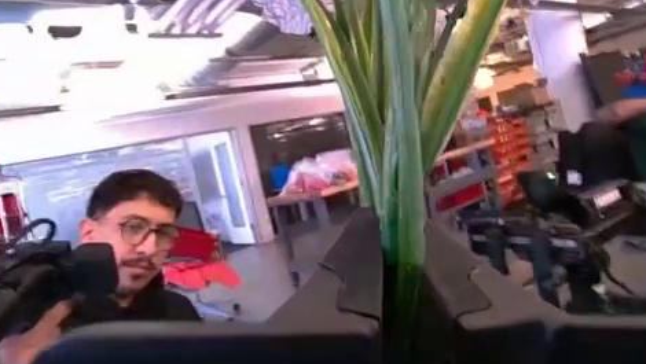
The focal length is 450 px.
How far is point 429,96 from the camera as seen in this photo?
0.297 feet

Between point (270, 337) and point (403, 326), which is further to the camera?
point (403, 326)

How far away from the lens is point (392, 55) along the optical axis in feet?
0.29

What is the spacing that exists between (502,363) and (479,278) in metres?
0.03

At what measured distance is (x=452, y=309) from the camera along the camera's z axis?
0.06m

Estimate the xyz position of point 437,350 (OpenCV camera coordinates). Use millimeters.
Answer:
(17, 24, 65)

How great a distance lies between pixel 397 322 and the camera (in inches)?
3.25

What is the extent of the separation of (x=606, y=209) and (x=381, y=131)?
978mm

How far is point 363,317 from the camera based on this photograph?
5.9 cm

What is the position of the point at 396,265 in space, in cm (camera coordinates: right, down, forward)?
(1.4, 1.6, 8.4)

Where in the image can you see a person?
[131, 253]

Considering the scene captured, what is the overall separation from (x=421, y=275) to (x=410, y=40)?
45 millimetres

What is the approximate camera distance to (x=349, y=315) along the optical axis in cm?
6.0

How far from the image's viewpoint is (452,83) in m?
0.09

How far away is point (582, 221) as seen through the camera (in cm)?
80.8

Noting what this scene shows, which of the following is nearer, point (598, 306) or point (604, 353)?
point (604, 353)
